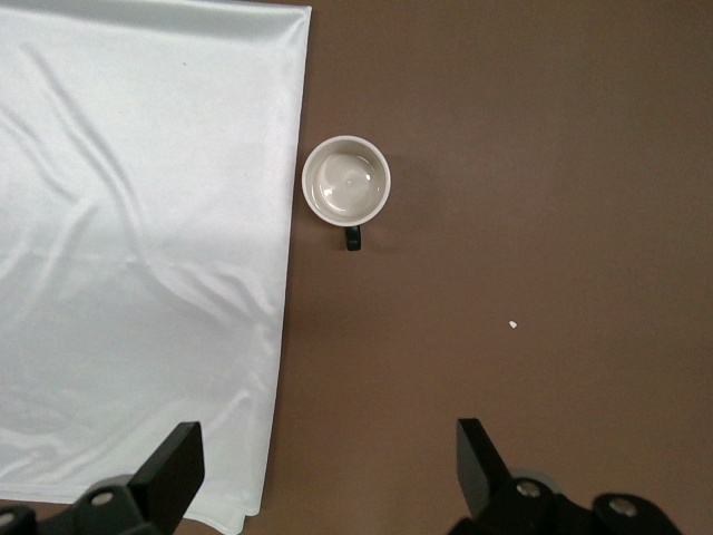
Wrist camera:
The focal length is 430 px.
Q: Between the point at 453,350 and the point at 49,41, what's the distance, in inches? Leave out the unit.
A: 25.0
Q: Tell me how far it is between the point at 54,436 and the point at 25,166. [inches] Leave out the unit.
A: 14.8
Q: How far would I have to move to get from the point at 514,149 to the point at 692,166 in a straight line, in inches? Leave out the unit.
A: 8.7
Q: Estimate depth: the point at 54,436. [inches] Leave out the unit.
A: 24.0
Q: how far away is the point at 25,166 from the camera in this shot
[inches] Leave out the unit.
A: 21.5
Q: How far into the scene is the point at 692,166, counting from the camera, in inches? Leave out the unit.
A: 20.6
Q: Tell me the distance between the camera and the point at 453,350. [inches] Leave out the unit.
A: 22.5
